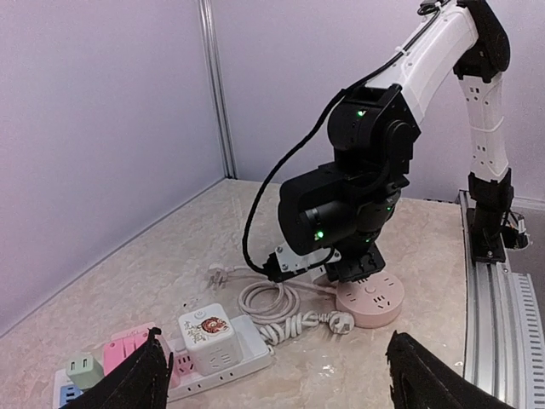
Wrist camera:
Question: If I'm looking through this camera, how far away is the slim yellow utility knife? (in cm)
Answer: Not in this picture

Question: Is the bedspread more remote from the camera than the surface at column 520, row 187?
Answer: Not found

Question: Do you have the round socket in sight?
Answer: Yep

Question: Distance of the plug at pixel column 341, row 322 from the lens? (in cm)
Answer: 37.9

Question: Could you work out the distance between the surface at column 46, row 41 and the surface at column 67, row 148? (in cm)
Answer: 24.1

